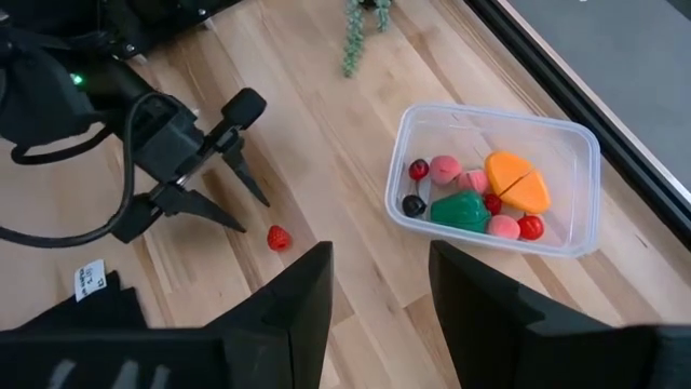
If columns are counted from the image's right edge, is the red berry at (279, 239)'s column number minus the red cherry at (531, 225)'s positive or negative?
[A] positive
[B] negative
A
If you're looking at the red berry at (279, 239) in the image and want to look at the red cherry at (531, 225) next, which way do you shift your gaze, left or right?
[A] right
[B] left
A
